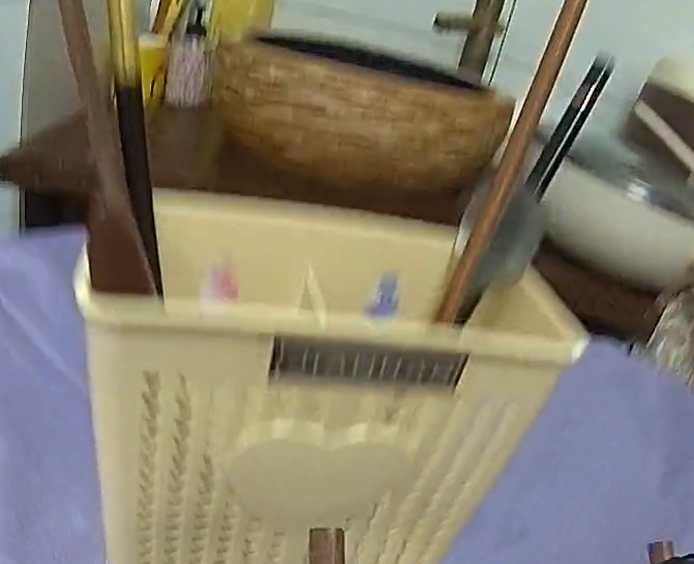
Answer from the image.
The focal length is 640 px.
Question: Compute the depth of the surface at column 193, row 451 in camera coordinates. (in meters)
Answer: 0.167

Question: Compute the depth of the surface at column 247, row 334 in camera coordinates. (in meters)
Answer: 0.151

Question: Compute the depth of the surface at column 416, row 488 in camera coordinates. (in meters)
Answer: 0.194

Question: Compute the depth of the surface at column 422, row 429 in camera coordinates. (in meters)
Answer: 0.180

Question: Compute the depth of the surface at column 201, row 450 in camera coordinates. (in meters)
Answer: 0.168

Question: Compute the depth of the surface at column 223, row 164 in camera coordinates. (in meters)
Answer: 0.735

